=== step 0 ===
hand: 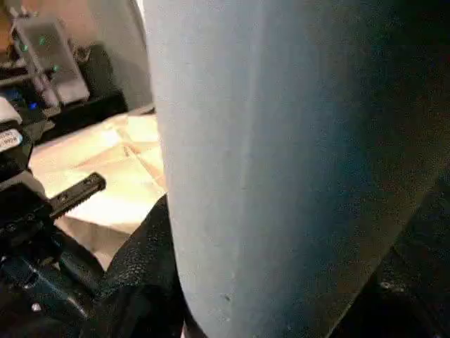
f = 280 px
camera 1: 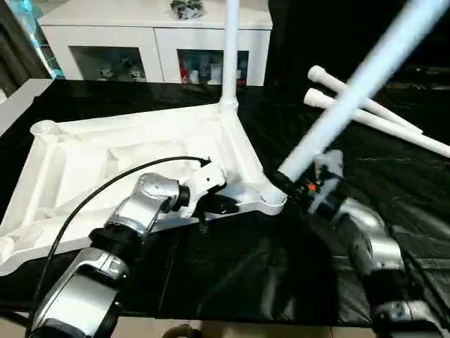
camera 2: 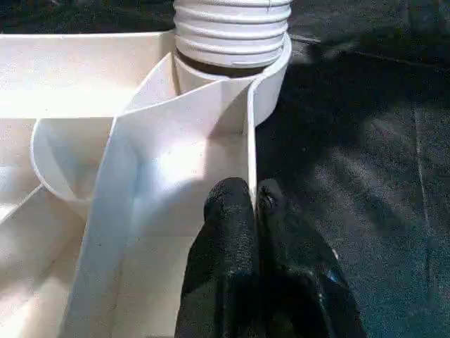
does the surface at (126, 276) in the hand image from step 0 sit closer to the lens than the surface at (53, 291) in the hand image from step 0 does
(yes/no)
Yes

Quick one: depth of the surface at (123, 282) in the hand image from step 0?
6.8 centimetres

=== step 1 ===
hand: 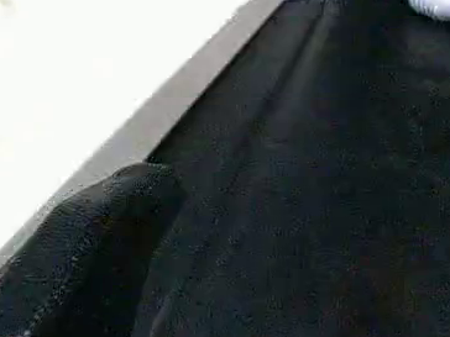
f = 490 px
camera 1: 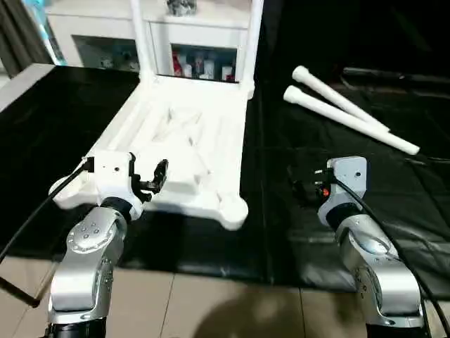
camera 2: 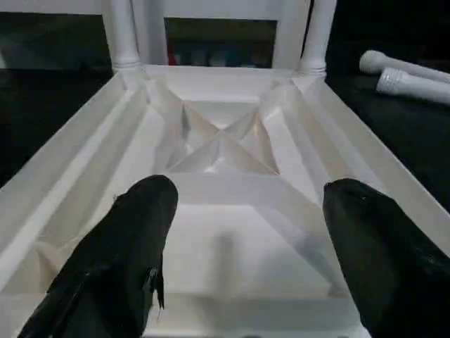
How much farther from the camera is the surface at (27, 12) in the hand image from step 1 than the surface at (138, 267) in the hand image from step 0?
36.6 centimetres

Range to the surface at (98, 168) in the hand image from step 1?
24.5 centimetres

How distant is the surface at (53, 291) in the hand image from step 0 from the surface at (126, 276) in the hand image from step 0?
13.1 centimetres

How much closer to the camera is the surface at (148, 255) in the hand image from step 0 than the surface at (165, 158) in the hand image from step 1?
22.6 centimetres

